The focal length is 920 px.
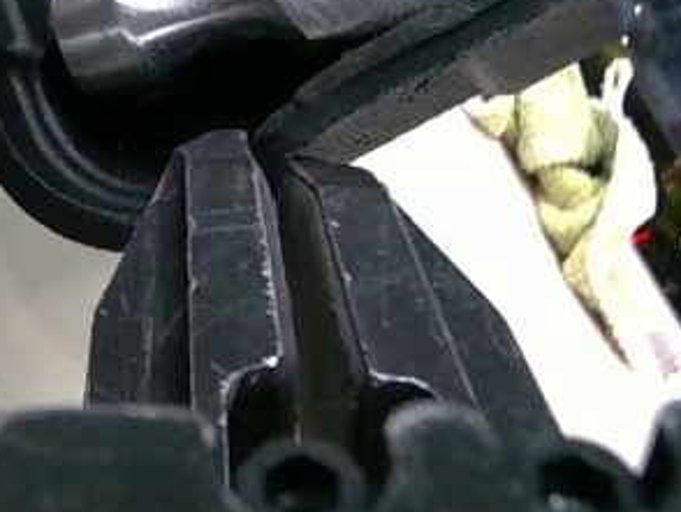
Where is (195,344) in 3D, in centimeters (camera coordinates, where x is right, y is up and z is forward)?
(-1.1, -0.7, 7.0)

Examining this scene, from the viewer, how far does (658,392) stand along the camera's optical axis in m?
0.546

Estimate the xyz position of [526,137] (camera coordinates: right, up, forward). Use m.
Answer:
(0.100, 0.065, 0.517)

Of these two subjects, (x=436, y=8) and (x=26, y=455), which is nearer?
(x=26, y=455)

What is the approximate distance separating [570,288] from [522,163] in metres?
0.072

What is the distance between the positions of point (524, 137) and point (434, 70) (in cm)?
41.9

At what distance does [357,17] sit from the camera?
0.116m

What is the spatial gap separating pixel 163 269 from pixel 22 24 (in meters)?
0.072

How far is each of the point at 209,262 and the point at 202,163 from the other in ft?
0.096

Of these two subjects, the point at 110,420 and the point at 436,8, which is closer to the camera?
the point at 110,420

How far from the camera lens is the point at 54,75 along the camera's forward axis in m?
0.137

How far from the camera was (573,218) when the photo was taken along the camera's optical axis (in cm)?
51.3

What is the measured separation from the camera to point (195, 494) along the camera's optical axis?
5.6 cm

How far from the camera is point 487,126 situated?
1.690ft

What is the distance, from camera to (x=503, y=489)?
0.194 feet

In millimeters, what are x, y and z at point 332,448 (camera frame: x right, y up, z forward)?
(-1, -13, 65)

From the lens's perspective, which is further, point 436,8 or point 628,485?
point 436,8

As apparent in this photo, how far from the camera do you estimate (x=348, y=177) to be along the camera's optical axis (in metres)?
0.106

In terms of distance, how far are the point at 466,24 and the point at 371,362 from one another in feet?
0.172

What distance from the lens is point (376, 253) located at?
84mm
